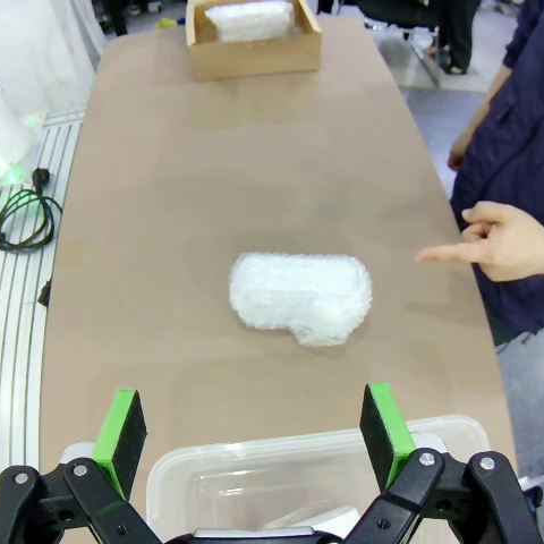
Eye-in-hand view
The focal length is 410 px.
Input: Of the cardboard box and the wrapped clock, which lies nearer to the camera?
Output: The wrapped clock.
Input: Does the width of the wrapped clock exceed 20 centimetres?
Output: No.
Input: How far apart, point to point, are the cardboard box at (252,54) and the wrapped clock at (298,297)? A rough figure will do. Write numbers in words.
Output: Forty-nine centimetres.
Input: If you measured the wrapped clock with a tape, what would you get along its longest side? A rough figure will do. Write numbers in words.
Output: Sixteen centimetres.
